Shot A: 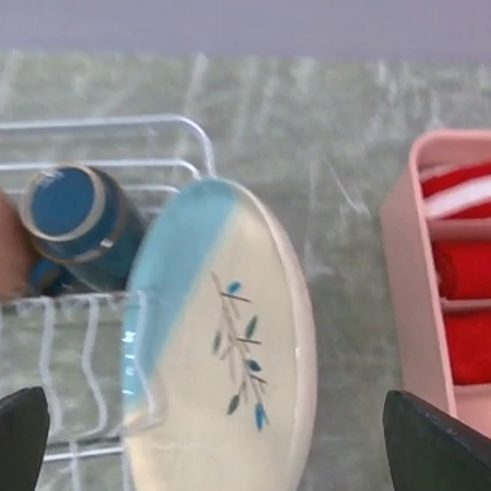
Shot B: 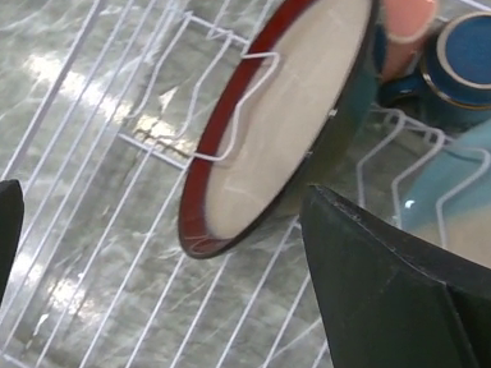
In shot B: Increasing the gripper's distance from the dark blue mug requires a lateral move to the left.
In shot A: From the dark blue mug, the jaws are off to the right as seen in the photo.
